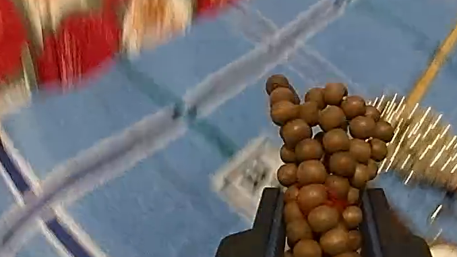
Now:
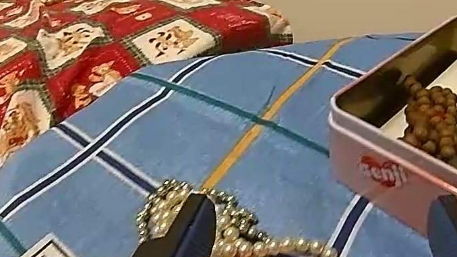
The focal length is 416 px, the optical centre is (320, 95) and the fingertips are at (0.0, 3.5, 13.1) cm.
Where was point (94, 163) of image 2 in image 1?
[296, 60]
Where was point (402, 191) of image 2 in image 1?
out of view
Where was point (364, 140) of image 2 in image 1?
out of view
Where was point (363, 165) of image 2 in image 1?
out of view
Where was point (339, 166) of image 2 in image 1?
out of view
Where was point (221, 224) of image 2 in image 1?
[450, 146]
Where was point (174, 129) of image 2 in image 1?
[367, 40]
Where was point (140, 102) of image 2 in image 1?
[319, 3]
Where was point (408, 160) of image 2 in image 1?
out of view
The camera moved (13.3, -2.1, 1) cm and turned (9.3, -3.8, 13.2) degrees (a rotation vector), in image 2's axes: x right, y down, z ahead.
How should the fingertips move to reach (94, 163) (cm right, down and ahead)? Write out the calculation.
In image 1: (296, 60)
Lens distortion: too large to triangulate
Depth ≈ 21.9 cm
Right of the camera ≈ -13.5 cm
Down from the camera ≈ 4.1 cm
Offset = (right, down, depth) − fingertips = (-13.5, 4.1, 21.9) − (0.0, 3.5, 13.1) = (-13.5, 0.6, 8.8) cm
Between the fingers? no
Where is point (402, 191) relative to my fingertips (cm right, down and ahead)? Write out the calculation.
In image 1: out of view, so can't triangulate
Depth ≈ 19.1 cm
Right of the camera ≈ 3.9 cm
Down from the camera ≈ 4.5 cm
Offset = (right, down, depth) − fingertips = (3.9, 4.5, 19.1) − (0.0, 3.5, 13.1) = (3.9, 1.0, 6.0) cm
Between the fingers? no
